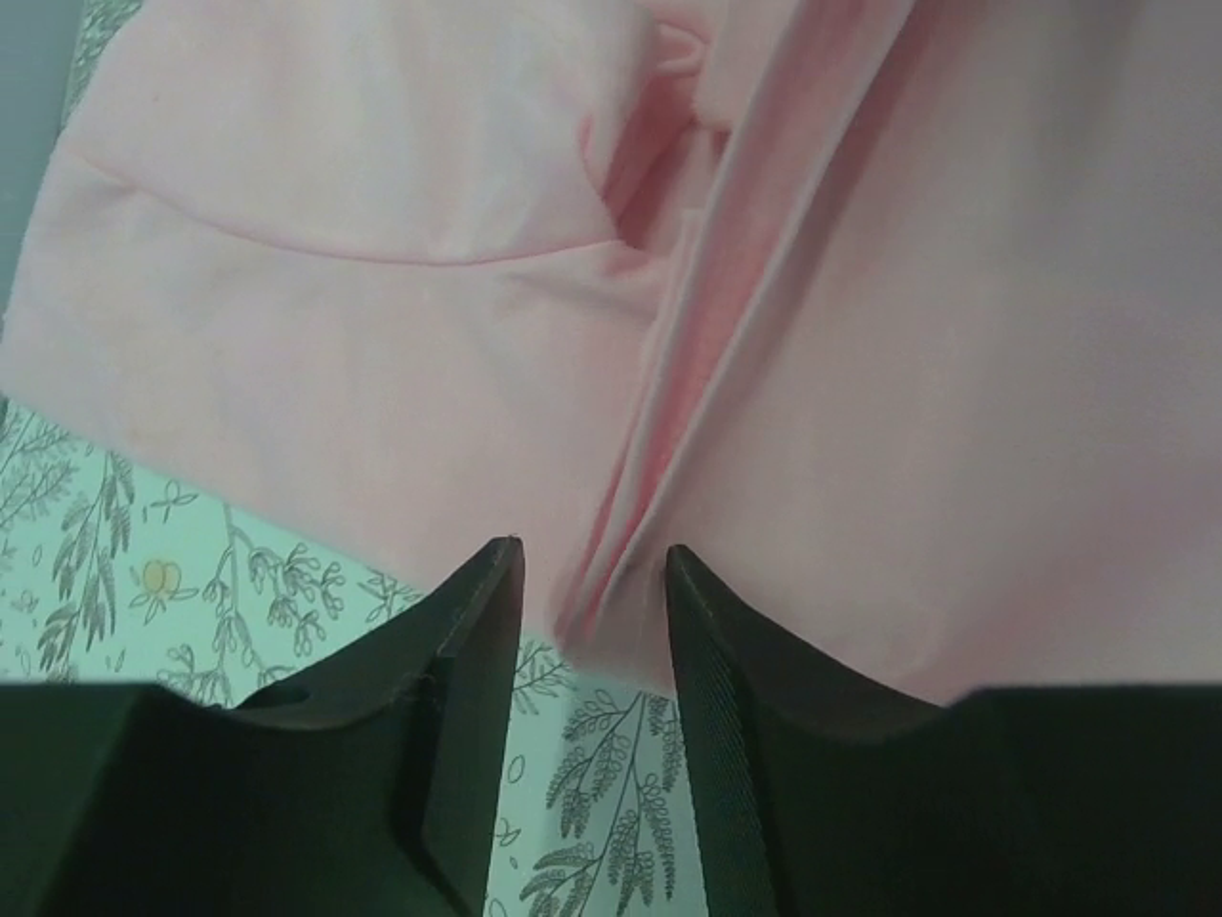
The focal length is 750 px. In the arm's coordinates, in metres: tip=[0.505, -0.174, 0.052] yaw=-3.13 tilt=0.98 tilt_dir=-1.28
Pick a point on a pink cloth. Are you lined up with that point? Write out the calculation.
Pink cloth: pixel (829, 295)
Going straight down, the gripper lands at: (627, 549)
Gap right in the picture ≈ 0.045 m
Gap up in the picture ≈ 0.056 m
Picture right, in the arm's axes = (cos(yaw), sin(yaw)) = (cos(-3.13), sin(-3.13)) = (-1.000, -0.012)
Picture up, in the arm's axes = (-sin(yaw), cos(yaw)) = (0.012, -1.000)
Move = gap right × picture right + gap up × picture up = 0.045 × (-1.000, -0.012) + 0.056 × (0.012, -1.000) = (-0.044, -0.057) m
Goal = tip + move = (0.505, -0.174) + (-0.044, -0.057) = (0.461, -0.231) m
Length of the move = √((-0.044)² + (-0.057)²) = 0.072 m
Lined up (within 0.02 m)? 0.072 ≥ 0.02, so no
